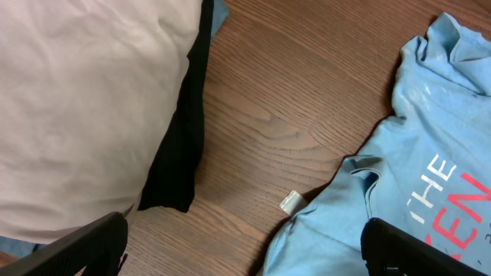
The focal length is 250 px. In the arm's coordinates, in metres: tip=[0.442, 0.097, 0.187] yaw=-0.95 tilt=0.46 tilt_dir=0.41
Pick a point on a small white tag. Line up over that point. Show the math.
Small white tag: pixel (294, 203)
Spot straight below the gripper: (228, 167)
Error right in the picture ≈ 0.078 m
Error up in the picture ≈ -0.044 m
Picture right, in the arm's axes = (cos(yaw), sin(yaw)) = (cos(-0.95), sin(-0.95)) = (0.582, -0.813)
Picture up, in the arm's axes = (-sin(yaw), cos(yaw)) = (0.813, 0.582)
Move = error right × picture right + error up × picture up = 0.078 × (0.582, -0.813) + (-0.044) × (0.813, 0.582) = (0.010, -0.089) m
New position = tip + move = (0.442, 0.097) + (0.010, -0.089) = (0.452, 0.008) m
Length of the move = √(0.010² + (-0.089)²) = 0.090 m
Lined up before moving (within 0.02 m)? 0.090 ≥ 0.02, so no
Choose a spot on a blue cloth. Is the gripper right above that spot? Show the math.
Blue cloth: pixel (413, 182)
Spot straight below the gripper: (228, 167)
Error right in the picture ≈ 0.228 m
Error up in the picture ≈ -0.020 m
Picture right, in the arm's axes = (cos(yaw), sin(yaw)) = (cos(-0.95), sin(-0.95)) = (0.582, -0.813)
Picture up, in the arm's axes = (-sin(yaw), cos(yaw)) = (0.813, 0.582)
Move = error right × picture right + error up × picture up = 0.228 × (0.582, -0.813) + (-0.020) × (0.813, 0.582) = (0.116, -0.197) m
New position = tip + move = (0.442, 0.097) + (0.116, -0.197) = (0.558, -0.100) m
Length of the move = √(0.116² + (-0.197)²) = 0.229 m
Lined up (within 0.02 m)? 0.229 ≥ 0.02, so no
